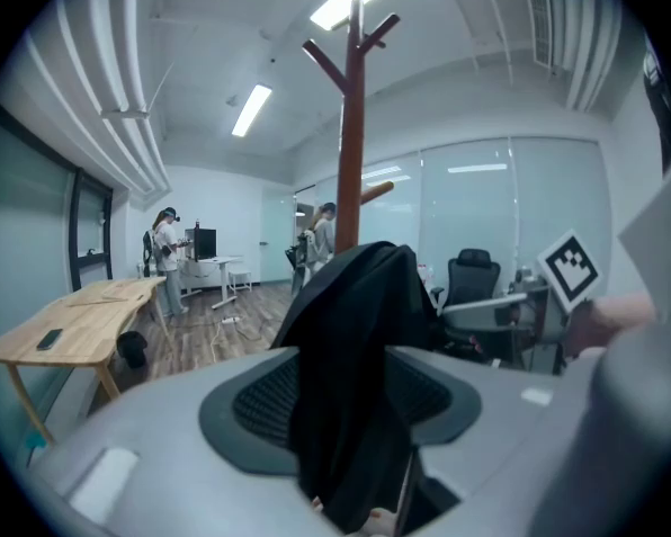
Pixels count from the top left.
<question>180 centimeters: is the spot at pixel 194,295 farther than that from the camera?</question>
<answer>yes</answer>
<question>What's the z-distance of the spot at pixel 240,212 from the camera, in cm?</question>
<answer>351</answer>
<question>Find the distance between the spot at pixel 240,212 and the spot at pixel 191,278. (in cm)</question>
<answer>180</answer>
